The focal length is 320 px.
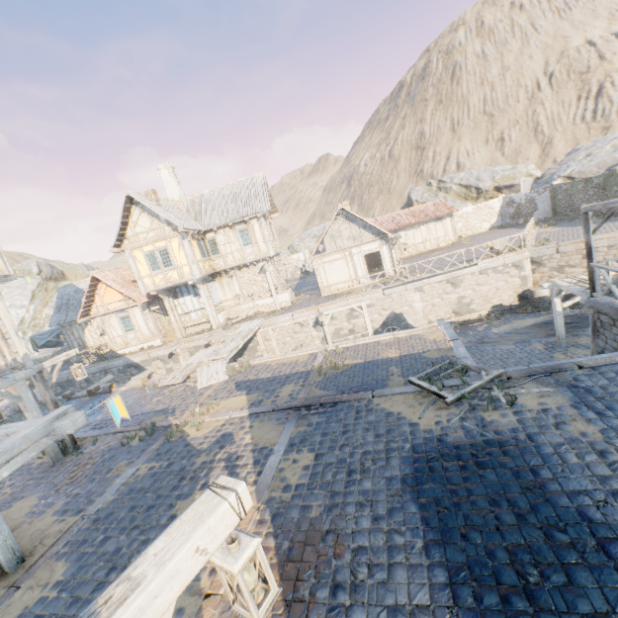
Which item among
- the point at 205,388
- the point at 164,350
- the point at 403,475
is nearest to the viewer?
the point at 403,475

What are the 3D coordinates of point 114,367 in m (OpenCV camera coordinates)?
(-13.66, 4.08, 22.26)

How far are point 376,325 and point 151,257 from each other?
50.0ft

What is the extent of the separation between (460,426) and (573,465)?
5.94ft

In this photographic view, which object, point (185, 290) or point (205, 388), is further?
point (185, 290)

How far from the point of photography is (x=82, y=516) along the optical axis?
274 inches

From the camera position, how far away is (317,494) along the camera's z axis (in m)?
5.69

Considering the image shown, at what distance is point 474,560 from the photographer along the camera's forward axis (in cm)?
397

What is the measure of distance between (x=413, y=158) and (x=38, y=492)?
75.8 metres

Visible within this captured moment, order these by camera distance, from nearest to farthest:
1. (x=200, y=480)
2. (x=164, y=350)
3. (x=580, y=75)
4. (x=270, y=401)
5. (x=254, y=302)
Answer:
(x=200, y=480) < (x=270, y=401) < (x=164, y=350) < (x=254, y=302) < (x=580, y=75)

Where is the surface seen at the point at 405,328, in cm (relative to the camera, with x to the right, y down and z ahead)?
(634, 129, 2069)

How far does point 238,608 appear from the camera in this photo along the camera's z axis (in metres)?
2.41

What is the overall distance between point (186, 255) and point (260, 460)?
16295mm

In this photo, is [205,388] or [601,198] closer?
[205,388]

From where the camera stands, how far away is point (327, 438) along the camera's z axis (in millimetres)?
7180

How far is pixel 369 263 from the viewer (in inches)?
1140

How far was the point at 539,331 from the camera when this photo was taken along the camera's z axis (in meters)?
16.1

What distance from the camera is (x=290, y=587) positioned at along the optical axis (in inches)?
169

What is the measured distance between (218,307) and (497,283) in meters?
19.1

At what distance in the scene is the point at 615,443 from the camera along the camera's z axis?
4983 mm

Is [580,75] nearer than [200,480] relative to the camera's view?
No

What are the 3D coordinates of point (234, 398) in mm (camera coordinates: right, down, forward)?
(-2498, 3023, 10666)

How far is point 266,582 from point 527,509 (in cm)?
390
